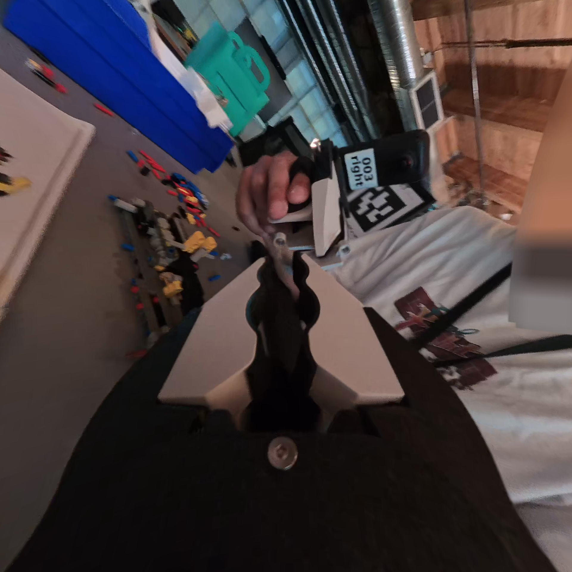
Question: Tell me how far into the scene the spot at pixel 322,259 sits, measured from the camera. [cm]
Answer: 15.5

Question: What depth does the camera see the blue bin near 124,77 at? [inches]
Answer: 13.0

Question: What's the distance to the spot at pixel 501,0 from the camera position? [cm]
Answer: 206.5

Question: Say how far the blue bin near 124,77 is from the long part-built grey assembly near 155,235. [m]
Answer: 0.268

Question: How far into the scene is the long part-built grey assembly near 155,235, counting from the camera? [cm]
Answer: 24.1

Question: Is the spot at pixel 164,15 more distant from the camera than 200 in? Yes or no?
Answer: no

